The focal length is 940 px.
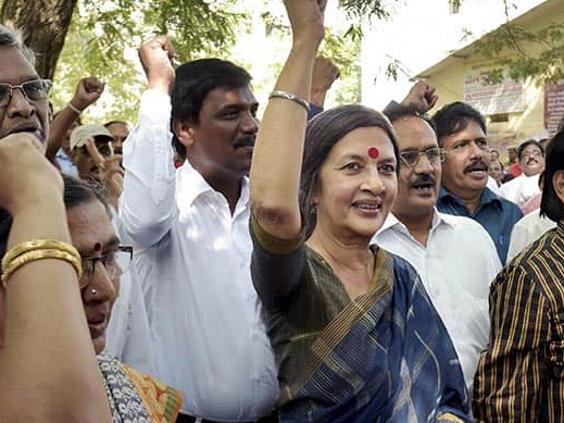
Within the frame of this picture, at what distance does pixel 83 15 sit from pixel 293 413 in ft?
35.2

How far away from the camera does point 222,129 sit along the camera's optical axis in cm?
311

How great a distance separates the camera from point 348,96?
29915 mm

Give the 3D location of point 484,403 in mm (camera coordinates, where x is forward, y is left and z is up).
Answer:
(2751, -604, -576)

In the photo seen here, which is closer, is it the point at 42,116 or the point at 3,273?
the point at 3,273

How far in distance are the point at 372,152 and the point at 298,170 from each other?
42 centimetres

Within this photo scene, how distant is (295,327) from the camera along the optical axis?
2315 mm

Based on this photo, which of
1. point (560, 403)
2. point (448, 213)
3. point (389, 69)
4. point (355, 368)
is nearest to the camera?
point (355, 368)

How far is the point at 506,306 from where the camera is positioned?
277 centimetres

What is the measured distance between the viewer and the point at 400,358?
234 centimetres

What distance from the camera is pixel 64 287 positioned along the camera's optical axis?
132 cm

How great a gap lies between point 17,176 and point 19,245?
13 centimetres

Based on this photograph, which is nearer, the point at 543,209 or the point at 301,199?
the point at 301,199

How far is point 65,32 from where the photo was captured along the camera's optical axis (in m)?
6.34

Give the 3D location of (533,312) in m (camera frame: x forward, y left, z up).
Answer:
(2.71, -0.74, -0.30)

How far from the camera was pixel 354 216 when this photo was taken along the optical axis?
241 centimetres

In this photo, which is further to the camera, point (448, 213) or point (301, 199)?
point (448, 213)

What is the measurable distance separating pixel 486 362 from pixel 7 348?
1.81 meters

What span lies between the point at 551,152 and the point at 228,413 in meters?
1.38

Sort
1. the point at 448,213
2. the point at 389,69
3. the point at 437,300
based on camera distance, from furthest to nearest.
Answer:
the point at 389,69
the point at 448,213
the point at 437,300

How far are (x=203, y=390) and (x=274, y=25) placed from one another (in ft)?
20.1

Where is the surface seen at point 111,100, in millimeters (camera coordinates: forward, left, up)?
(25363, 4471, 2919)

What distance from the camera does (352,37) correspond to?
704cm
